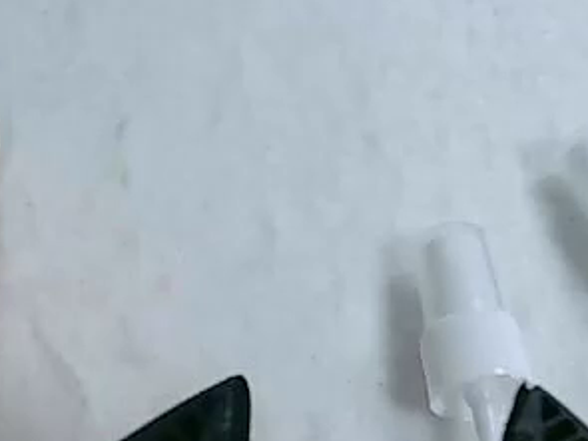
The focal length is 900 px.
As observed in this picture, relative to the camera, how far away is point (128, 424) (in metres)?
0.193

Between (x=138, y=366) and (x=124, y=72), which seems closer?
(x=138, y=366)

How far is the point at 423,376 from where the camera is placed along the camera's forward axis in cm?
20.2

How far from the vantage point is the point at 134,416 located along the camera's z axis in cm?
19.4

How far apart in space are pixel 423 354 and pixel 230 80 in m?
0.099

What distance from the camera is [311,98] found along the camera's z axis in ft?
0.815

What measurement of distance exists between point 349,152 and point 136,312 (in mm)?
71

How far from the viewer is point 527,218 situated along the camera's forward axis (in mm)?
229

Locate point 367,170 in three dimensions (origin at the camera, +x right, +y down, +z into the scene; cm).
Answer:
(1.9, -1.3, 23.5)

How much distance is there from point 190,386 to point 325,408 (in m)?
0.031

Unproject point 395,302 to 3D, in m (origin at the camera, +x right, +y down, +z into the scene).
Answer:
(0.024, 0.019, 0.213)

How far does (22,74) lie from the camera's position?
9.79 inches

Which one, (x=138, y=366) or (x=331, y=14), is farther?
(x=331, y=14)

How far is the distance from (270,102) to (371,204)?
0.042 metres

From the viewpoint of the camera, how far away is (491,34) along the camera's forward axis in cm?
26.5

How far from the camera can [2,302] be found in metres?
0.209

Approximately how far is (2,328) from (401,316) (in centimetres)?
9.2

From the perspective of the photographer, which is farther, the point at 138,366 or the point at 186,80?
the point at 186,80

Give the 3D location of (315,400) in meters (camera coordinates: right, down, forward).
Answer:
(0.005, 0.040, 0.198)

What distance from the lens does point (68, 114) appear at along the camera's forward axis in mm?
241

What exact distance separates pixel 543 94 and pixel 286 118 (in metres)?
0.072
